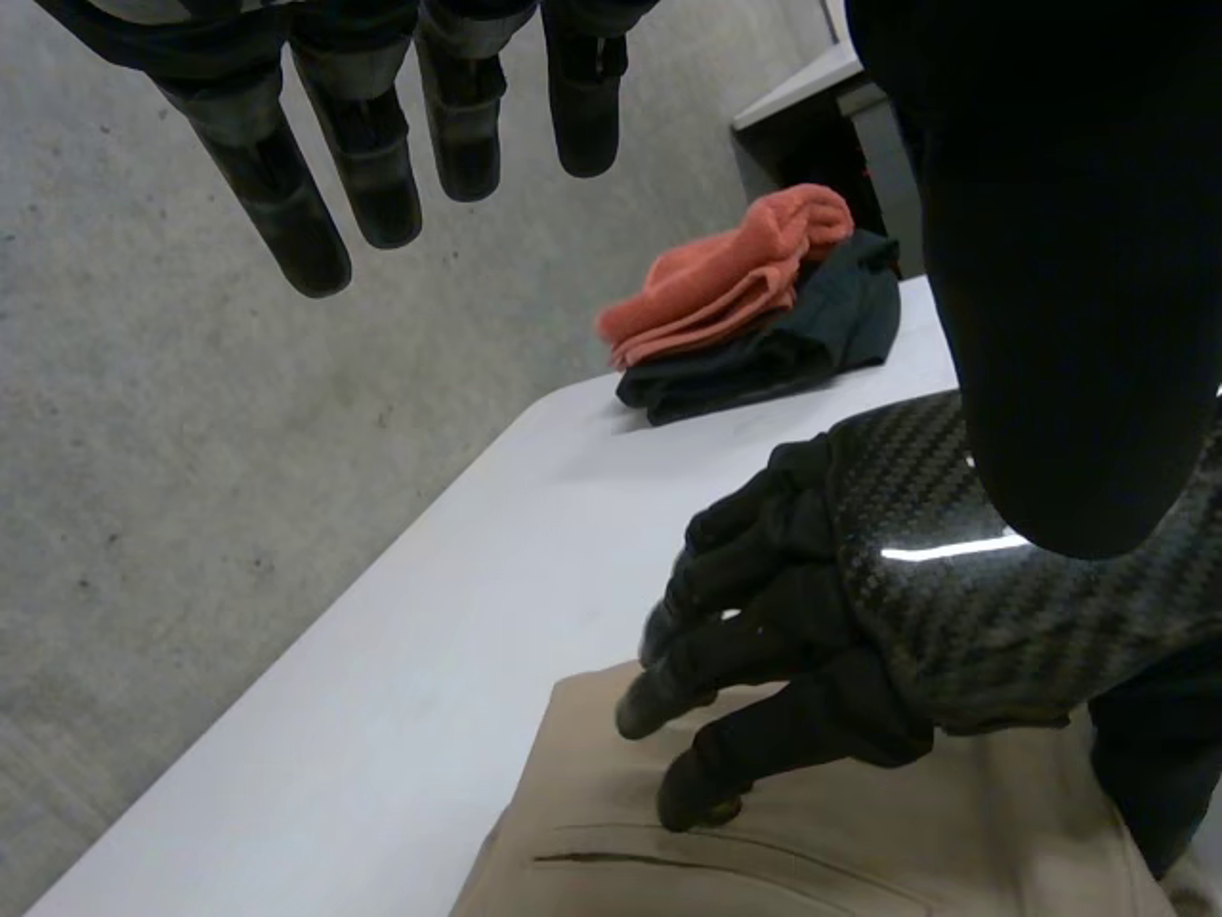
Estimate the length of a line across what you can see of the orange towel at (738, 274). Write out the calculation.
Real size ≈ 23.7 cm
Endpoints: (613, 347), (848, 211)
Size in pixels = √((848 - 613)² + (347 - 211)²) = 272 px
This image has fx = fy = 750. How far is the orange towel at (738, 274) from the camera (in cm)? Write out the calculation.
Distance = focal length · real size / size in pixels = 750 · 23.7 / 272 = 65.3 cm
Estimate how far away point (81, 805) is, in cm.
53.9
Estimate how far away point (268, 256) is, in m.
0.725
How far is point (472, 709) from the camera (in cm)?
44.6
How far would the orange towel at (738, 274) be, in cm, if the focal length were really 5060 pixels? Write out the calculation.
Distance = focal length · real size / size in pixels = 5060 · 23.7 / 272 = 440.9 cm
